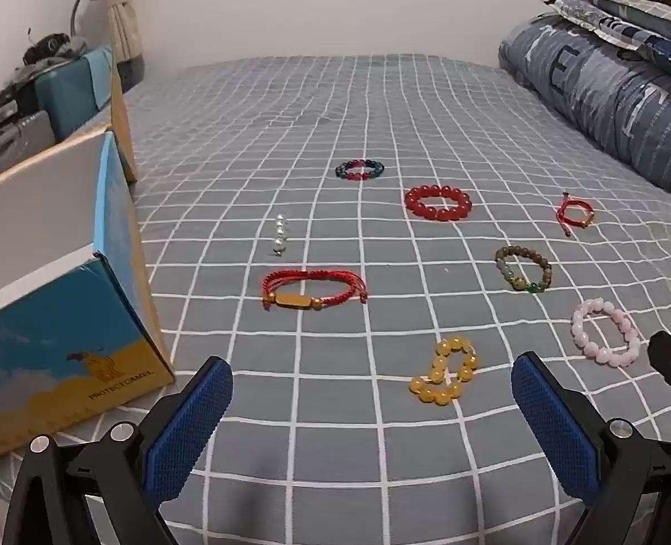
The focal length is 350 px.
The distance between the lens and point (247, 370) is 223 millimetres.
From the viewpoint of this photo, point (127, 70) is 1041 millimetres away.
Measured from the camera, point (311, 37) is 1039 millimetres away.
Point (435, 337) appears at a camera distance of 237 millimetres.
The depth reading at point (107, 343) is 169 millimetres.
